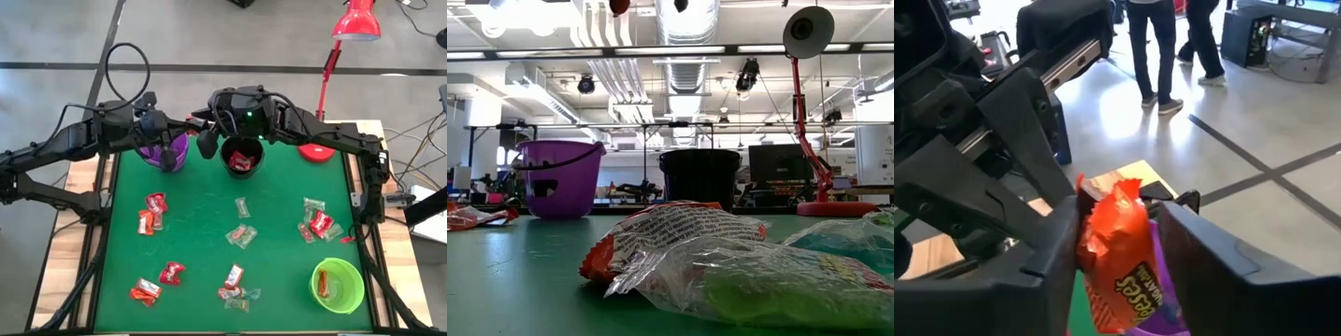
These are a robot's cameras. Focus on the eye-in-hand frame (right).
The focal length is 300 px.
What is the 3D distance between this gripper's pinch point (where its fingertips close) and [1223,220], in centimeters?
168.2

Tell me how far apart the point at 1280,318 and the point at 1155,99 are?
2.78m

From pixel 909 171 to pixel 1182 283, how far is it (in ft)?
0.33

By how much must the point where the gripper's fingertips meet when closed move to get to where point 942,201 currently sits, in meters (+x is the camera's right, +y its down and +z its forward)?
(-0.072, -0.005, 0.005)

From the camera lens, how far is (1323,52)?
2934mm

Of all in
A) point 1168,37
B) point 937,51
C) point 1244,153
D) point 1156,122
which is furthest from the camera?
point 1156,122

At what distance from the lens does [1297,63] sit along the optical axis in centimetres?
310.5

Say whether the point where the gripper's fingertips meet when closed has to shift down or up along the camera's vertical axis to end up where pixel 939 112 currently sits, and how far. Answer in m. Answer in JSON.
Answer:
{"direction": "up", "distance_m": 0.040}

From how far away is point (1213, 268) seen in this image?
70mm

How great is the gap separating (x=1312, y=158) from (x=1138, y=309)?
7.444ft

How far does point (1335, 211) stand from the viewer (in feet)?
5.47

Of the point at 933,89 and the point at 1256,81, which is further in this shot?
the point at 1256,81

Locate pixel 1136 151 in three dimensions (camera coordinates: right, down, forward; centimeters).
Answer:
(13.4, -11.9, 222.7)

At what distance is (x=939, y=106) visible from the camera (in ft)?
0.38

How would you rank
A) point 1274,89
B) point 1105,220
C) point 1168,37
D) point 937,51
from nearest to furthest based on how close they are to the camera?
point 1105,220 < point 937,51 < point 1168,37 < point 1274,89

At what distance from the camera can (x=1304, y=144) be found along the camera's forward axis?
2.14 metres

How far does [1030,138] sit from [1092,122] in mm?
2514

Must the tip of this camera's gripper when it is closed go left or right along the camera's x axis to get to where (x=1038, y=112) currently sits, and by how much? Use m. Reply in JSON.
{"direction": "left", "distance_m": 0.040}

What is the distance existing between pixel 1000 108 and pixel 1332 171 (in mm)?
2237

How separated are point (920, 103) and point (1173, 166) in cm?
199.6

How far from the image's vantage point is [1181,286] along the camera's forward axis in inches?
3.49

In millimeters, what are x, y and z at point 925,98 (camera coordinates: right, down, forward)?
(-75, -27, 113)

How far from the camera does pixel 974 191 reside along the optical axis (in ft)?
0.38

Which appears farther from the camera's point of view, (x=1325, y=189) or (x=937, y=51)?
(x=1325, y=189)

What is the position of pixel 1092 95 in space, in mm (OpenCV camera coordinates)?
(-259, -717, 3005)

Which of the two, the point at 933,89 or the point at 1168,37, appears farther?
the point at 1168,37

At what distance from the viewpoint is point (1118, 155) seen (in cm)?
220.3
